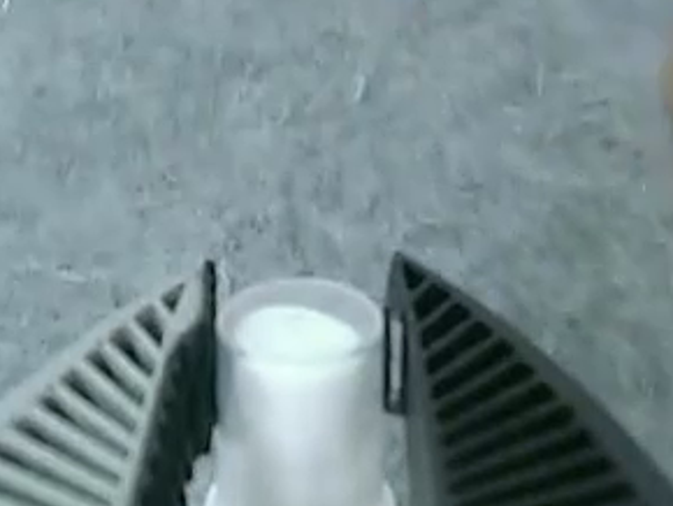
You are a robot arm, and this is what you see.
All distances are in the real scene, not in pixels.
Q1. Report the point-to-point distance between the point at (x=442, y=326) and the point at (x=47, y=98).
A1. 9.3 inches.

Q2. Tell me how far into the scene the point at (x=442, y=326) sits, measured from the camera.
A2. 4.7 inches.

Q3. Tell me the distance from the viewpoint to the point at (x=261, y=152).
A3. 12.6 inches.

Q4. i need the depth for the point at (x=560, y=110)
A4. 13.2 inches.

Q5. Quick sanity check: the point at (x=47, y=110) more than 7.1 inches out from the camera? Write 1 for yes and 0 for no.
A5. 1

Q6. Need depth of the point at (x=47, y=98) from the camera.
A6. 12.8 inches.

